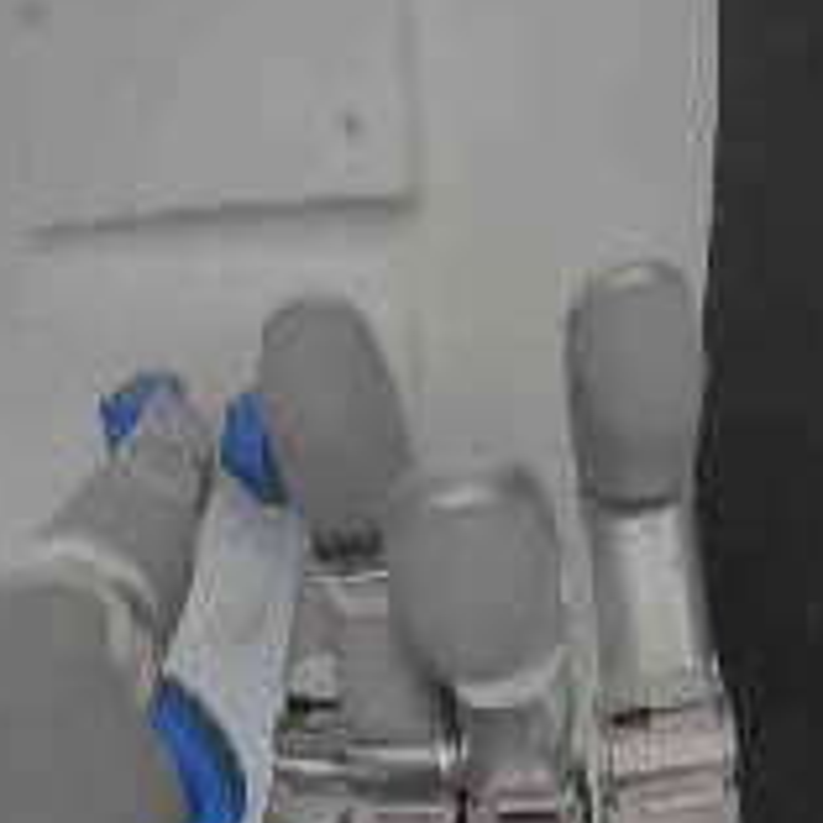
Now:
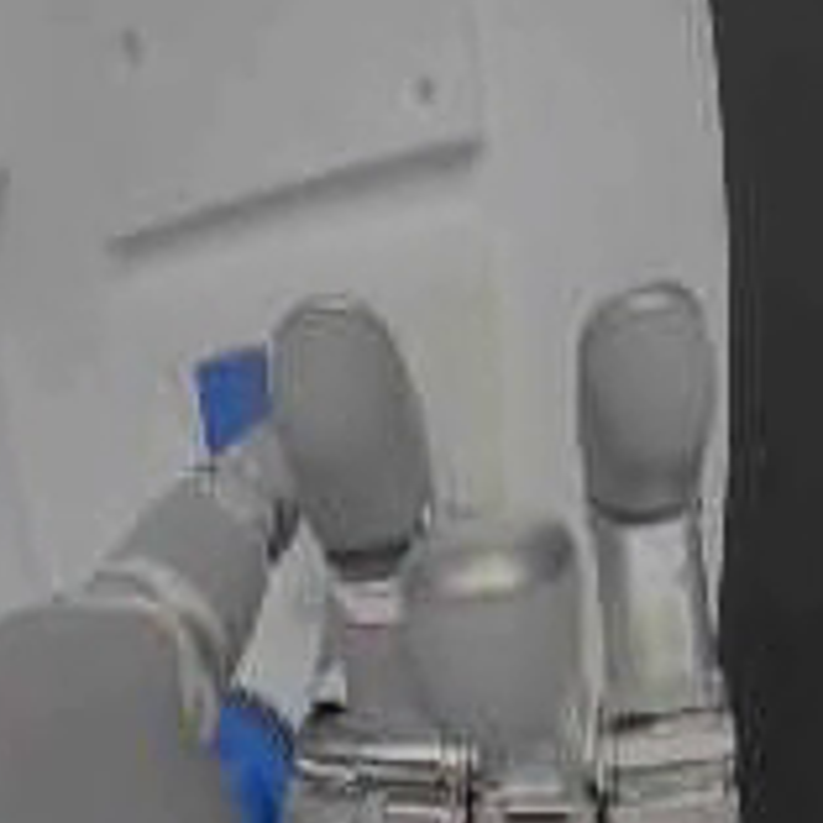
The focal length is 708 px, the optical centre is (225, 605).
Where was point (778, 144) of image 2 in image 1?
[773, 237]
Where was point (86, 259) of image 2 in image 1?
[6, 235]
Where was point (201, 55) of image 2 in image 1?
[107, 40]
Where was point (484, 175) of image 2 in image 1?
[417, 217]
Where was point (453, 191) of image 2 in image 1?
[382, 227]
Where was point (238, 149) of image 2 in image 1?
[147, 153]
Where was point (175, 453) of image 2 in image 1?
[99, 446]
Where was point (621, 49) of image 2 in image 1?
[592, 92]
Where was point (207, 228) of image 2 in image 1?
[123, 223]
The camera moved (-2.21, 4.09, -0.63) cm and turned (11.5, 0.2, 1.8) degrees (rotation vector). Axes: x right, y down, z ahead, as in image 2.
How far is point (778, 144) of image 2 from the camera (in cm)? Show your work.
Match in image 1: (773, 237)
Lens distortion: too large to triangulate
Estimated depth ~ 10.2 cm
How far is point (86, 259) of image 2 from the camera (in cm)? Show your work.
Match in image 1: (6, 235)
Lens distortion: too large to triangulate
Estimated depth ~ 20.4 cm
